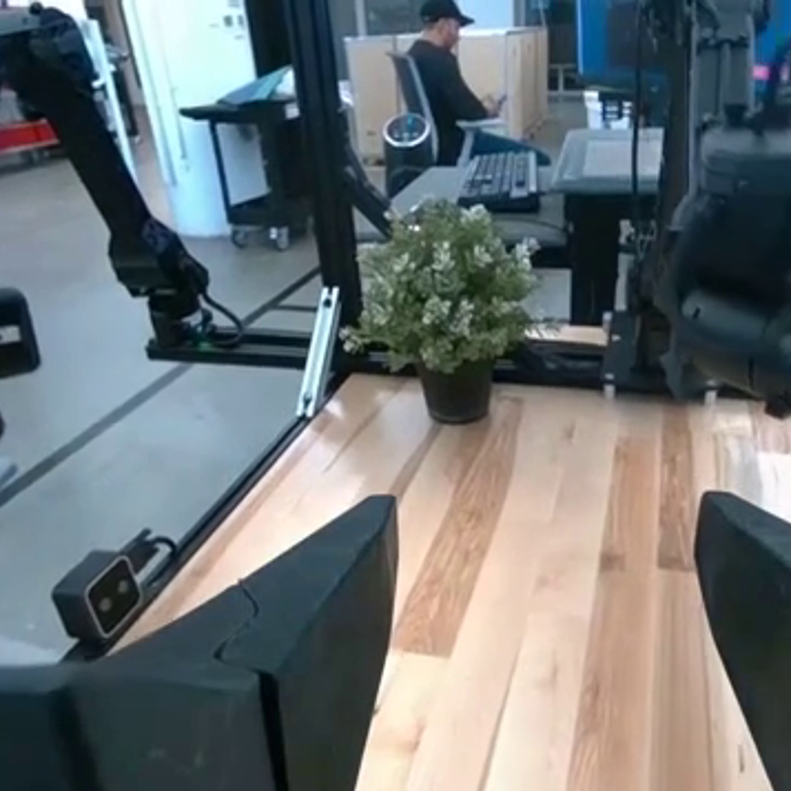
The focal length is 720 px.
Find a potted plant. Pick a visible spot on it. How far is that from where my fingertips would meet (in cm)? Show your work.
Where the fingertips would meet: at (552, 523), depth ≈ 10.9 cm
Potted plant: at (455, 291), depth ≈ 64.3 cm
Ahead = object depth - fingertip depth = 64.3 - 10.9 = 53.4 cm
Right of the fingertips ≈ -3.5 cm
Down from the fingertips ≈ -11.7 cm
Distance = √(ahead² + right² + down²) = √(53.4² + (-3.5)² + (-11.7)²) = 54.8 cm
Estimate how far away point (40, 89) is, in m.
0.678
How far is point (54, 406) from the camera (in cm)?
280.0
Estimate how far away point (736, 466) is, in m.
0.667
